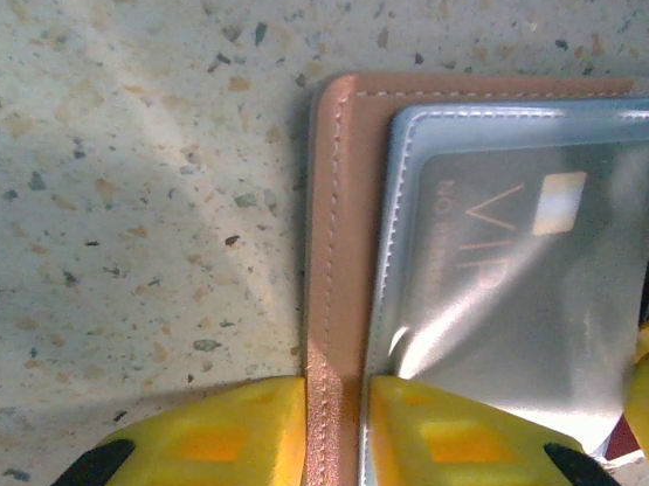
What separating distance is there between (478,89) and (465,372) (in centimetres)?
5.3

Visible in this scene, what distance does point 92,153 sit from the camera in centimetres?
6.4

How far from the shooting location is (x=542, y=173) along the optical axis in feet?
0.256

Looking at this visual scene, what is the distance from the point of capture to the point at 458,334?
8.6cm

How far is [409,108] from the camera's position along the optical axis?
6.9cm

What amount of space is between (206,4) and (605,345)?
9.7 cm

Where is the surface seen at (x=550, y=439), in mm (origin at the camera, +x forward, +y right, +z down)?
(64, 32, 28)

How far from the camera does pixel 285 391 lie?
0.079 meters

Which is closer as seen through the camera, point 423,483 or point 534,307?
point 423,483

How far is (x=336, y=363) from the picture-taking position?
0.085m

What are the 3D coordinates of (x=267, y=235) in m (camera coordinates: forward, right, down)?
(0.076, -0.009, -0.001)

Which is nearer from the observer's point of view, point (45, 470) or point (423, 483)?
point (423, 483)

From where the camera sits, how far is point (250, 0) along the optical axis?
62mm

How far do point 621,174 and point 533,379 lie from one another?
44mm

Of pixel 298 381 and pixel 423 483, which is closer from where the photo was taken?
pixel 423 483

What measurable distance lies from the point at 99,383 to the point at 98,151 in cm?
4.0

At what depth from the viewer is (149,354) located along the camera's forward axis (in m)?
0.078

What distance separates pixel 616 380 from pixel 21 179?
117mm

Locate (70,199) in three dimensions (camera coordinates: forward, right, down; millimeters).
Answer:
(65, -36, -6)

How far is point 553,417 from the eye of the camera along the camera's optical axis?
9.9cm
